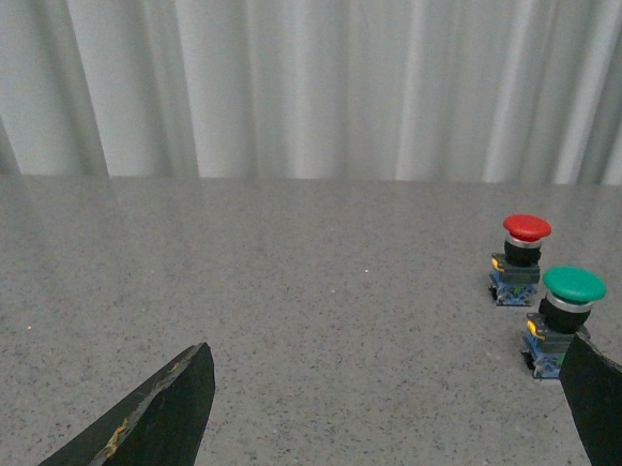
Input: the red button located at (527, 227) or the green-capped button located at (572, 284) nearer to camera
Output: the green-capped button
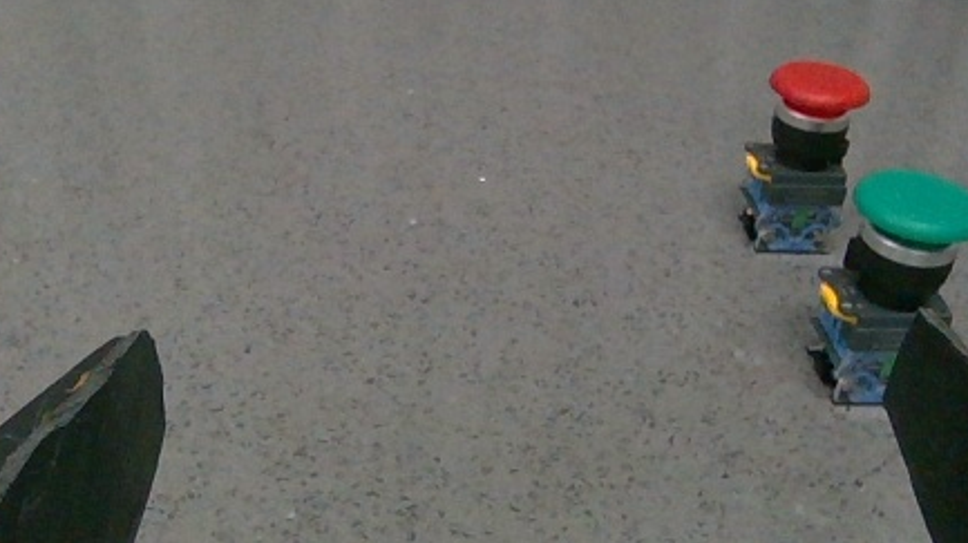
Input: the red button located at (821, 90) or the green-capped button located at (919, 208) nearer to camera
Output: the green-capped button
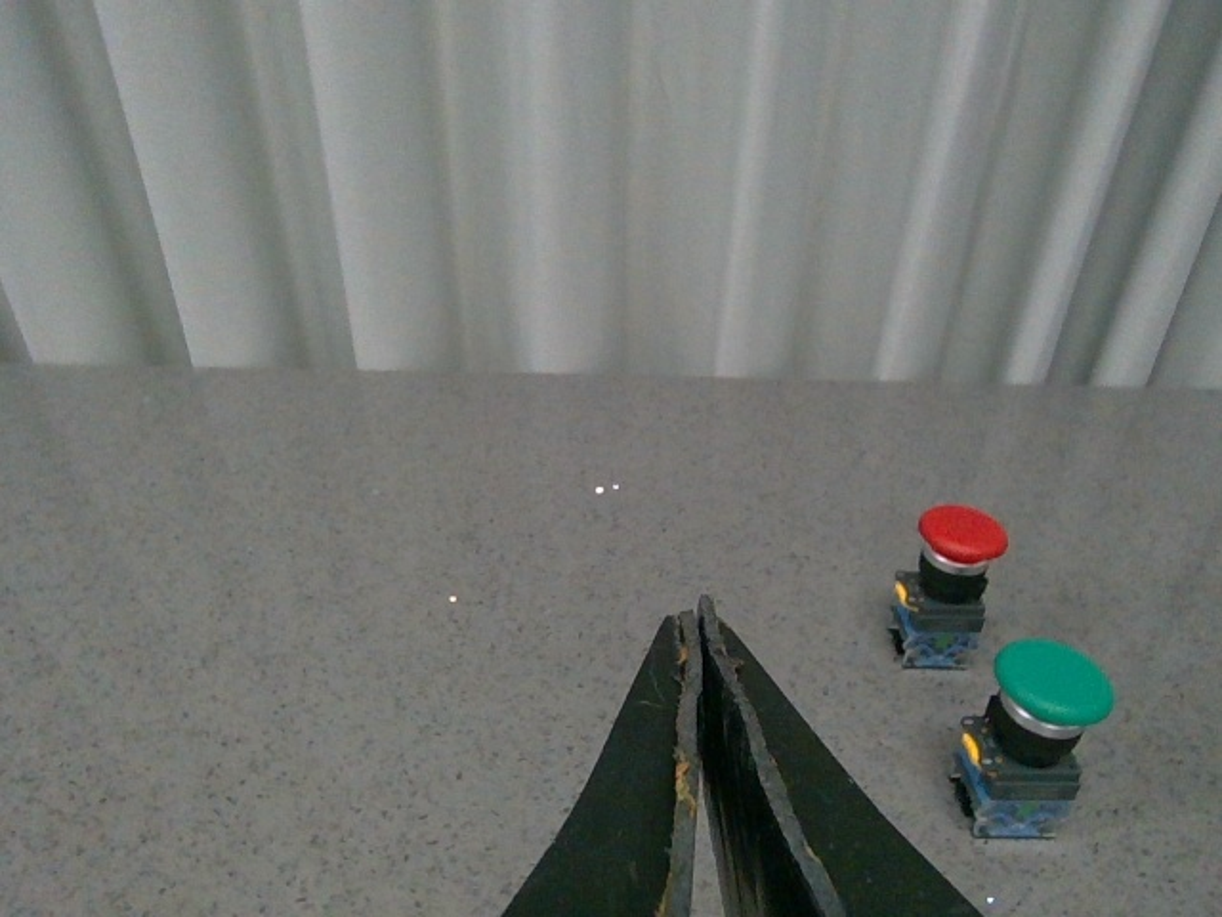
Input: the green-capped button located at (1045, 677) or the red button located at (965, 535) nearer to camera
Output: the green-capped button
